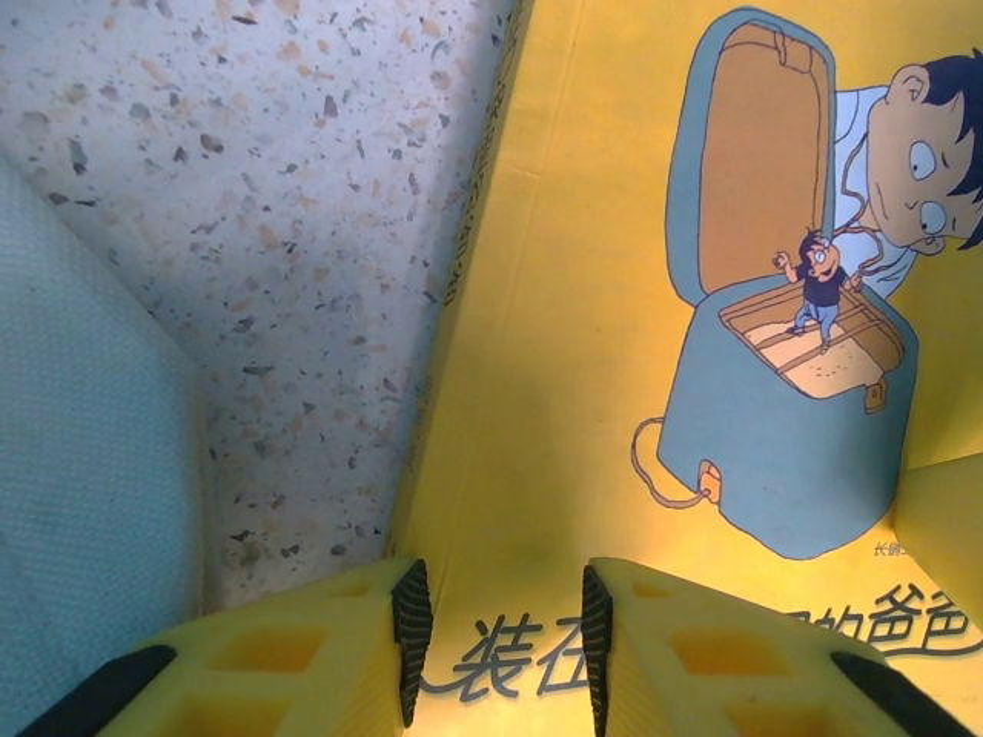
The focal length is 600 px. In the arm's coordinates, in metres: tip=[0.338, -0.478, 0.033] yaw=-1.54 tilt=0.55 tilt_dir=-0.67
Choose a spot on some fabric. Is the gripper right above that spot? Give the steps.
Fabric: at (100, 446)
Spot straight below the gripper: (491, 578)
Offset right in the picture ≈ -0.052 m
Offset up in the picture ≈ 0.027 m
Picture right, in the arm's axes = (cos(yaw), sin(yaw)) = (cos(-1.54), sin(-1.54)) = (0.031, -1.000)
Picture up, in the arm's axes = (-sin(yaw), cos(yaw)) = (1.000, 0.031)
Move = offset right × picture right + offset up × picture up = -0.052 × (0.031, -1.000) + 0.027 × (1.000, 0.031) = (0.025, 0.053) m
Goal = tip + move = (0.338, -0.478) + (0.025, 0.053) = (0.363, -0.425) m
Length of the move = √(0.025² + 0.053²) = 0.059 m
Lined up (within 0.02 m)? 0.059 ≥ 0.02, so no
